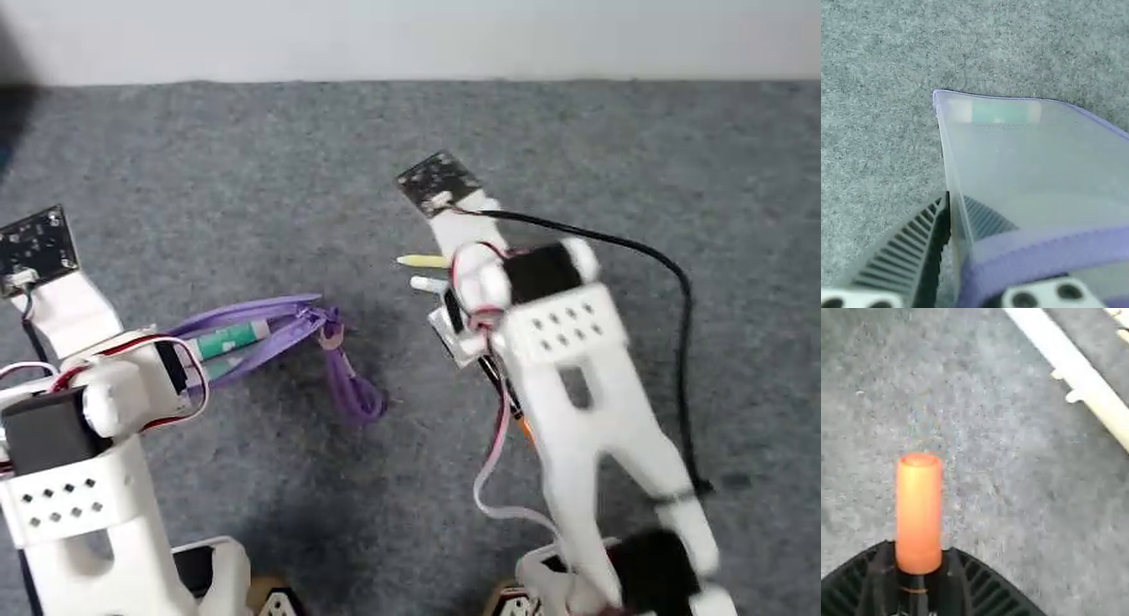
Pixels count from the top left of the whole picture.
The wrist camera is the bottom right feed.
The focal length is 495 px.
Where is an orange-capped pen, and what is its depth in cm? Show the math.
Pixel: (918, 507)
Edges: (919, 452), (919, 574)
Apparent span = 574 − 452 = 122 px
True span ≈ 3.1 cm
Depth = focal length × true span / apparent span = 495 × 3.1 / 122 = 12.6 cm
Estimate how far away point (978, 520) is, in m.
0.232
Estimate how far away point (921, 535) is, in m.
0.122
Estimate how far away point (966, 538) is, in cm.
23.3
